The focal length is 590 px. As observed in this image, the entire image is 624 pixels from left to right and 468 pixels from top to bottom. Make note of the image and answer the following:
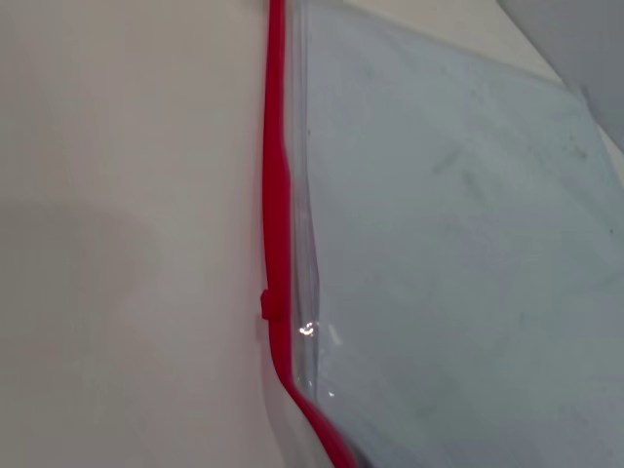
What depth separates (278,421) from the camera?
0.205m

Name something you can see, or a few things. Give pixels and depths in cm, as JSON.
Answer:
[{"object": "zipper", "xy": [275, 195], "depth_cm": 25.6}, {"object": "slider", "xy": [267, 306], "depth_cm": 22.6}]

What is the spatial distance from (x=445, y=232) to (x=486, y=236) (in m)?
0.025

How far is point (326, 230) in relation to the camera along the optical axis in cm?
26.0

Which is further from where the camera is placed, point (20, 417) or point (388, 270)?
point (388, 270)

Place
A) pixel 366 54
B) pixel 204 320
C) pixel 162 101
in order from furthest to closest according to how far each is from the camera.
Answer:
pixel 366 54 > pixel 162 101 > pixel 204 320

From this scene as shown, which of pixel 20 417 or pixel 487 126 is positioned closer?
pixel 20 417

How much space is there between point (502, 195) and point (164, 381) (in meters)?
0.208

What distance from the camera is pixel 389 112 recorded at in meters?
0.321

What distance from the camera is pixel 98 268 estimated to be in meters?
0.207

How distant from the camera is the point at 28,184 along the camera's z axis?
8.42 inches

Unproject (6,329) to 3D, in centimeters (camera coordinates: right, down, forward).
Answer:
(-9.6, 2.9, 18.4)

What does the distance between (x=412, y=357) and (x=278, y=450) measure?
0.233 feet

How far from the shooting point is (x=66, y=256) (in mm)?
204

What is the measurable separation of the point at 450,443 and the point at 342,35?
0.747 ft

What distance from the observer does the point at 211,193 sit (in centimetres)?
24.4

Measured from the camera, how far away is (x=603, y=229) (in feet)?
1.121

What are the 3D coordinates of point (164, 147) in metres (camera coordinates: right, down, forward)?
(-0.064, -0.037, 0.248)
